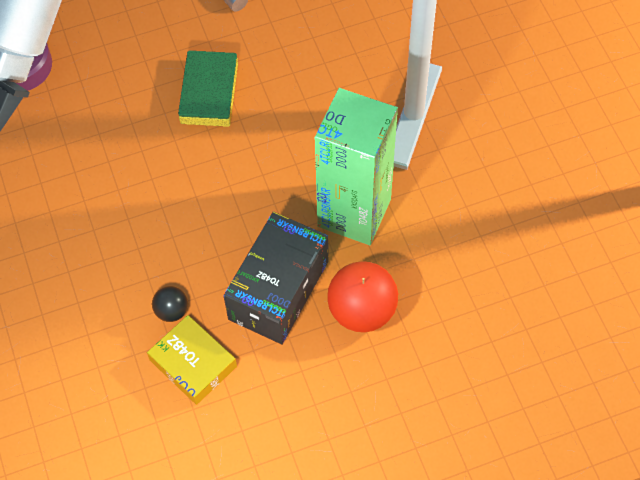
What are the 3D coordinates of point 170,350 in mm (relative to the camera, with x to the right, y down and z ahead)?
(-172, 127, 1441)

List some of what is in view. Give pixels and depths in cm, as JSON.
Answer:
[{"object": "ball", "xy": [170, 304], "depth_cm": 145.3}]

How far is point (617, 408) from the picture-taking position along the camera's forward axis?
1429 mm

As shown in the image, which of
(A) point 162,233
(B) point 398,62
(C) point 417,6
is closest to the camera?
(C) point 417,6

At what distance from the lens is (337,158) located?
1.378m

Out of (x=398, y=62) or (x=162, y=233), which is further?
(x=398, y=62)

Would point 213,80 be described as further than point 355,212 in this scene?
Yes

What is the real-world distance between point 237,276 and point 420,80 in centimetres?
33.1

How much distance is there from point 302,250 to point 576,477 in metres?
0.400

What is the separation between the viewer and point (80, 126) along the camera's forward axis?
1615 mm

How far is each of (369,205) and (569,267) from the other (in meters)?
0.265

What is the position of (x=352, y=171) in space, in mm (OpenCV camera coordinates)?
(36, -76, 1389)

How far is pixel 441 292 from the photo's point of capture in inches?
59.03

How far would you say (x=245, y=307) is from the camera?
4.669ft

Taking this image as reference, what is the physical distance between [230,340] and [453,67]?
47.9cm

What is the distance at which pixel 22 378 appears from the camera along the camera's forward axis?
1456 millimetres

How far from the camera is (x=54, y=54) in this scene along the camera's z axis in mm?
1668

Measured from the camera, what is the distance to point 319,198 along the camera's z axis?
4.841ft
